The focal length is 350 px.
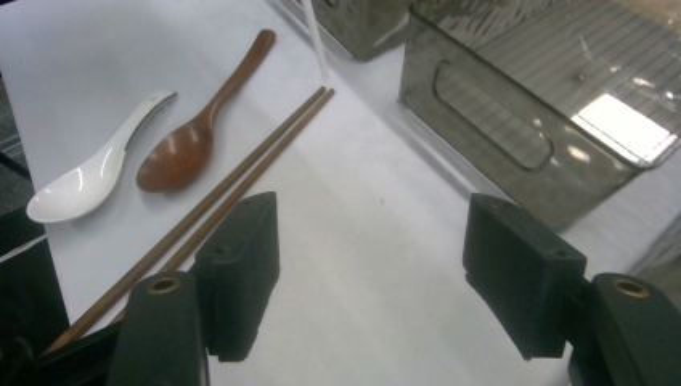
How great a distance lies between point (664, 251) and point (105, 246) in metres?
0.33

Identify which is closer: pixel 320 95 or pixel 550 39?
pixel 320 95

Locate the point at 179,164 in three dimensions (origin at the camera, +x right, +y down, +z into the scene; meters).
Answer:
(-0.109, -0.019, 0.235)

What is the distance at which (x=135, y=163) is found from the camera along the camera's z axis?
0.25 meters

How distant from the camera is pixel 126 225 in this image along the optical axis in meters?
0.23

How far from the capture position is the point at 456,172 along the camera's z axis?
0.788 ft

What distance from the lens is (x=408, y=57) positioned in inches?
9.18

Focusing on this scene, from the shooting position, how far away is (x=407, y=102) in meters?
0.27

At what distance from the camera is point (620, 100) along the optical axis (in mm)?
264

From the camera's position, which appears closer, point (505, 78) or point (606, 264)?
point (505, 78)

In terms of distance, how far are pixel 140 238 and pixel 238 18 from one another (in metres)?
0.23

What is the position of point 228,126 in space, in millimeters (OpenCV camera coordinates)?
(-85, -52, 268)

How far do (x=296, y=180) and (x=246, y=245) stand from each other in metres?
0.17

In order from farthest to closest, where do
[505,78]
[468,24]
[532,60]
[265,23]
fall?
[265,23] > [532,60] > [468,24] > [505,78]

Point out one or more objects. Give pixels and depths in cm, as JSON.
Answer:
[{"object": "brown chopsticks", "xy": [195, 216], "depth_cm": 22.8}]

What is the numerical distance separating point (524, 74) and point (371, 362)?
0.810 feet

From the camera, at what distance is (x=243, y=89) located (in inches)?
11.29

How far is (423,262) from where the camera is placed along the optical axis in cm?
21.0
